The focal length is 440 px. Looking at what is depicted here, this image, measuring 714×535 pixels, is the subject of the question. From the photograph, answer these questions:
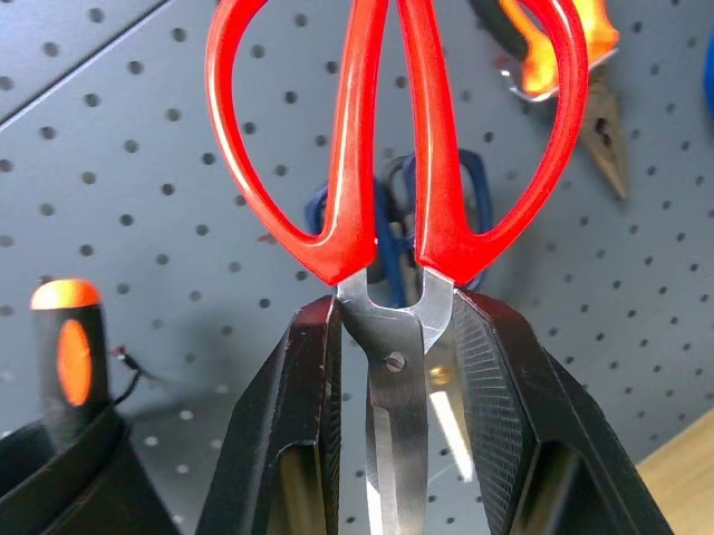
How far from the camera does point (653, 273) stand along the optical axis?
0.27m

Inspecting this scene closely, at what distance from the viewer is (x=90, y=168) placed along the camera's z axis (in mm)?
208

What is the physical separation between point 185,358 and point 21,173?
0.12m

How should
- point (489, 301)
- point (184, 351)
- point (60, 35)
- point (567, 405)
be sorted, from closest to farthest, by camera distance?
point (567, 405) < point (489, 301) < point (60, 35) < point (184, 351)

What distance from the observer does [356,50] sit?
0.10 meters

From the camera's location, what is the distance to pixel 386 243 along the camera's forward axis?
0.20 metres

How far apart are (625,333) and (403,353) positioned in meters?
0.24

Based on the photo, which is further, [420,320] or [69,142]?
[69,142]

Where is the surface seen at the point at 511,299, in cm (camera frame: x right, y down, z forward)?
(9.3, 1.9, 26.0)

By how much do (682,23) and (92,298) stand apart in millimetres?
320

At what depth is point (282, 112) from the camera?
214mm

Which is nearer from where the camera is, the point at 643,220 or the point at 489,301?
the point at 489,301

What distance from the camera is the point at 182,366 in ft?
0.79

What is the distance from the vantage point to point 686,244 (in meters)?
0.27

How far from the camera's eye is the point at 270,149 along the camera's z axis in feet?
0.71

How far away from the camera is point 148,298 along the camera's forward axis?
0.23m

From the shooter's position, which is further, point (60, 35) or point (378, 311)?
point (60, 35)

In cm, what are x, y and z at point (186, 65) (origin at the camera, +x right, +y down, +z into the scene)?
(-7.8, -9.4, 20.3)

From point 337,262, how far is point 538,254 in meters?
0.19

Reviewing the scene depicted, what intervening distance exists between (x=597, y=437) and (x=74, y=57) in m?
0.24

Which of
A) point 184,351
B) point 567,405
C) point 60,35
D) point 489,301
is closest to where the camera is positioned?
point 567,405

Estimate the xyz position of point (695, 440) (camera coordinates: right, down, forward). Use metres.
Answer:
(0.225, 0.115, 0.283)

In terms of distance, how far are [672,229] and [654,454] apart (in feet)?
0.51
